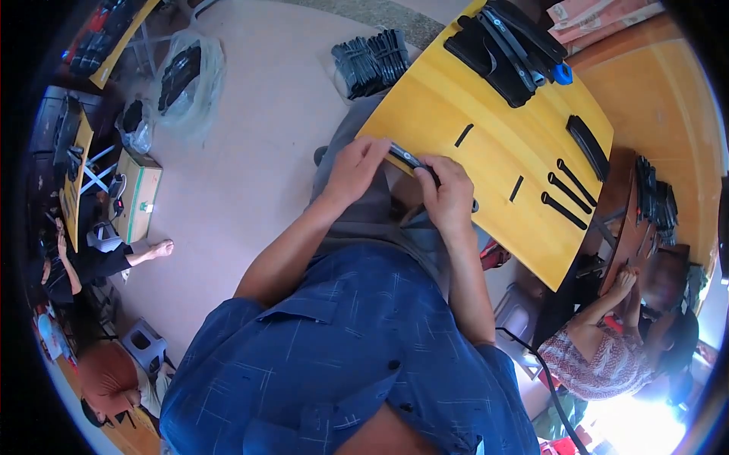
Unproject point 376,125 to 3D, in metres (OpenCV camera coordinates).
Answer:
(-0.008, -0.181, 0.381)

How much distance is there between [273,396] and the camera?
134 millimetres

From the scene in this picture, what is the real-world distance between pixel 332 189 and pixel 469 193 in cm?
20.4

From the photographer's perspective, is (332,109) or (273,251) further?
(332,109)

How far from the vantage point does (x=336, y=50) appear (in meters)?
0.663

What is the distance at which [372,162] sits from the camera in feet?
1.102

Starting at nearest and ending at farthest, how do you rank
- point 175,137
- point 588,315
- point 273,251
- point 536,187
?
point 273,251
point 536,187
point 588,315
point 175,137

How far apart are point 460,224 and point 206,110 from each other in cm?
110.4

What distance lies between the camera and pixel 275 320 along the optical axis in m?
0.229

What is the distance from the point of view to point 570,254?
449 millimetres

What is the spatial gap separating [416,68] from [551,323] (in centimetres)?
94.7

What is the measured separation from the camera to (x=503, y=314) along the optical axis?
3.291ft

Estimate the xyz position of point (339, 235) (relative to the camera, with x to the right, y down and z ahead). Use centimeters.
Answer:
(-9.0, 1.5, 51.0)

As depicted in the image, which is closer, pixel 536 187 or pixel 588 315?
pixel 536 187

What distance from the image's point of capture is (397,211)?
2.979 ft

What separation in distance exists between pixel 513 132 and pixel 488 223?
0.658 feet

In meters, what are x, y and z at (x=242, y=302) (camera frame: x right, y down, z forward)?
(-0.202, 0.109, 0.289)

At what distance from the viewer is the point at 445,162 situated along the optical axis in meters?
0.337

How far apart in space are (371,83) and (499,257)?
0.894 m

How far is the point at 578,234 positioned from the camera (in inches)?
17.31

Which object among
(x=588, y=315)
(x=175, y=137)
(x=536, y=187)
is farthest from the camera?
(x=175, y=137)

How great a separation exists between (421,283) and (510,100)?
0.404 meters
